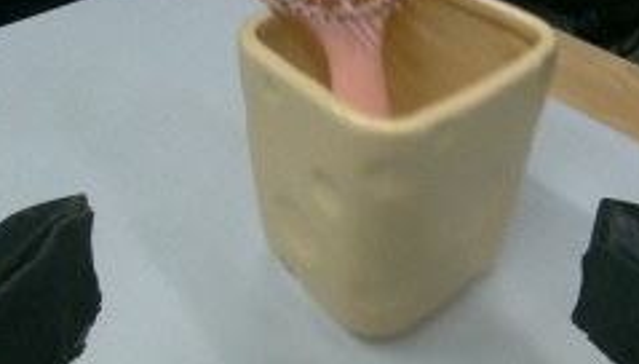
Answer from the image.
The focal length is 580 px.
The real-world distance between pixel (239, 362) and pixel (592, 303) is approximately 6.5 inches.
The real-world distance between pixel (445, 357) and pixel (546, 277) is approximately 2.4 inches.
The real-world distance between pixel (610, 207) and pixel (223, 70) is approximately 12.7 inches.
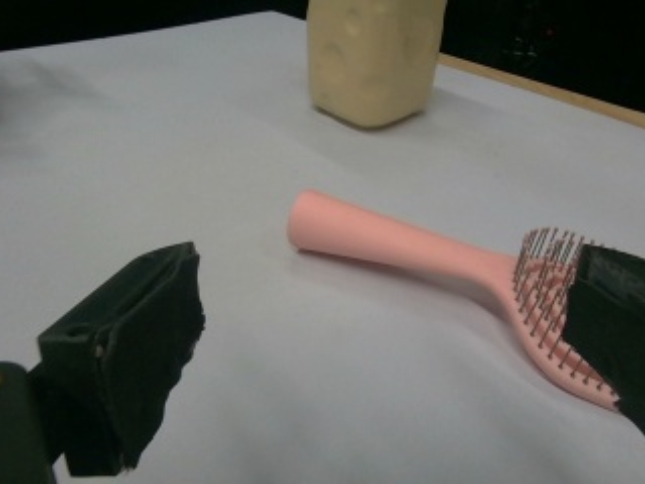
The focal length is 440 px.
The real-world distance between pixel (625, 202) and pixel (182, 329) is approximately 11.5 inches.
The real-world distance between pixel (162, 259) and pixel (301, 91) is approximately 13.9 inches.
The real-world distance between pixel (496, 186) and pixel (579, 85) is approximately 73.3 inches.
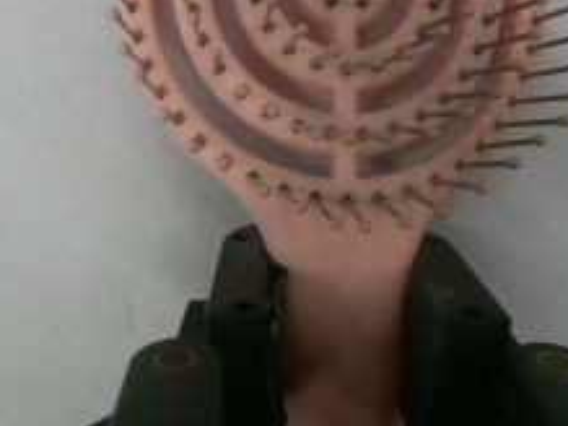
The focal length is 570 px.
The real-world distance between pixel (499, 253) and pixel (530, 40) is approximately 1.9 inches.
The real-world distance between pixel (551, 115) and pixel (564, 24) is approximately 0.6 inches.
The real-world distance between pixel (224, 297) and pixel (27, 287) is approximately 2.0 inches.
